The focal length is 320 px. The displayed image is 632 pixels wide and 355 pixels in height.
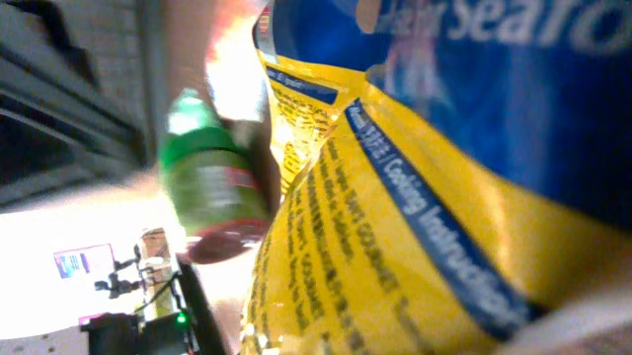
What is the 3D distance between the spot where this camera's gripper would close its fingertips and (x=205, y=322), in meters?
0.456

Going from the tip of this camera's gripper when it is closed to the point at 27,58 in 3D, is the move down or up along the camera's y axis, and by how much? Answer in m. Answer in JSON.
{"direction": "up", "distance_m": 0.071}

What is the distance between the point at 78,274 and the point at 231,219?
9.061 feet

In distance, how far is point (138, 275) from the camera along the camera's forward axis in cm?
225.6

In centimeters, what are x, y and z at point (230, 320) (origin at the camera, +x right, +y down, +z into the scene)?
(-10.1, 17.6, 38.9)

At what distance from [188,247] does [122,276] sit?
2494 millimetres

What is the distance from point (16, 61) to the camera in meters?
0.096

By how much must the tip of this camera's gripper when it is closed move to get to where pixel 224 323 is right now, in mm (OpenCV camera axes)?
(-115, 158, 320)

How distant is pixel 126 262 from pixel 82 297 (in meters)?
0.373

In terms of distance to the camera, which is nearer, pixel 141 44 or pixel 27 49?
pixel 27 49

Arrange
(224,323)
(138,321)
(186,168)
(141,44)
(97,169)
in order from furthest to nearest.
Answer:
(141,44) > (138,321) > (224,323) > (186,168) > (97,169)

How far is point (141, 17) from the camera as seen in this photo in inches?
20.29

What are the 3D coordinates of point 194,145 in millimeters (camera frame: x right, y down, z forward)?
(-87, -23, 234)

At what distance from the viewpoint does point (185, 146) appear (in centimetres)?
23.4

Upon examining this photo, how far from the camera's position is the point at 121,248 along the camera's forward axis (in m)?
2.435

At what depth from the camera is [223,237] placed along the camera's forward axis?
8.30 inches

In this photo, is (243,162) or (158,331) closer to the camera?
(243,162)

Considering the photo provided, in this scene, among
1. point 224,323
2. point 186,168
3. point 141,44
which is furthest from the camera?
point 141,44

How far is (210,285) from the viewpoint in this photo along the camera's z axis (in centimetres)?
46.3

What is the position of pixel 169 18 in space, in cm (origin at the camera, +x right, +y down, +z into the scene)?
(-23.2, -25.5, 51.3)

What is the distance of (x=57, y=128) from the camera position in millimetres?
89

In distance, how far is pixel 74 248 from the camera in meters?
2.341

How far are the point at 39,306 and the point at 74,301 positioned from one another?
19.7cm

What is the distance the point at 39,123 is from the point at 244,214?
0.431 feet

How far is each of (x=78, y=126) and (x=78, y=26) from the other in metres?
0.528
